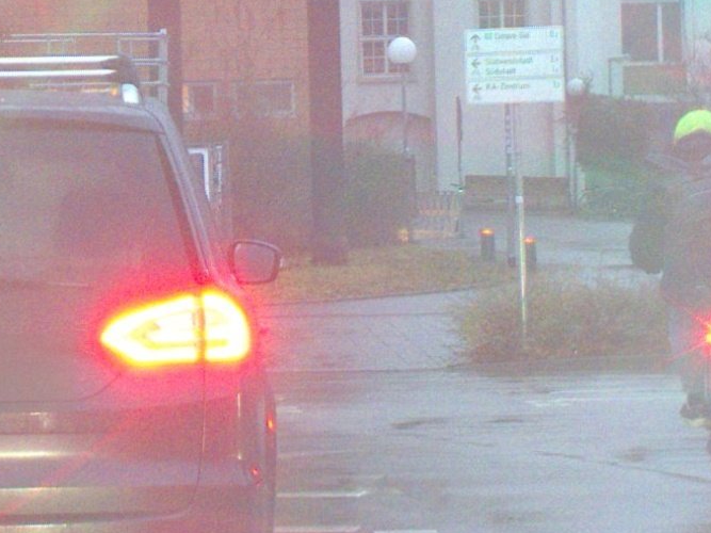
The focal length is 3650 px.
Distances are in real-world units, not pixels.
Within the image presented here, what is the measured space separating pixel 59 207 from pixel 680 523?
6.84ft

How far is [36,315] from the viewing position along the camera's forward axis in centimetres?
961

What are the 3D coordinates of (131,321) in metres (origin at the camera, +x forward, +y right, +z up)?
(9.66, -0.59, -0.14)

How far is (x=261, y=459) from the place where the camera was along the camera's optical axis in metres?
9.67

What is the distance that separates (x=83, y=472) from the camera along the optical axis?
9541mm

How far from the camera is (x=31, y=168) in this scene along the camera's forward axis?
9562mm

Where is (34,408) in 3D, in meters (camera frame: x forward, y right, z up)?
(9.54, -0.84, -0.37)

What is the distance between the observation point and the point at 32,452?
9553mm

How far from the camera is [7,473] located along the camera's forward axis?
951 centimetres

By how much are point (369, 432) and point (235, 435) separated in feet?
1.26

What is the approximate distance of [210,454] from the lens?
378 inches

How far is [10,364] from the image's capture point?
31.4 feet

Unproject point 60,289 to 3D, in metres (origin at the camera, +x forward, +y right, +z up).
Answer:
(9.67, -0.78, -0.06)

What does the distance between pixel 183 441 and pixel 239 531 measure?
0.28 meters

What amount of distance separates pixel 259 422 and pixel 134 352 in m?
0.37

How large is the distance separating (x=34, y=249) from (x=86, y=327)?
0.24m

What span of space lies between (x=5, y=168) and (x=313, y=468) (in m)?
1.13

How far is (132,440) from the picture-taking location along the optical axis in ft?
31.4
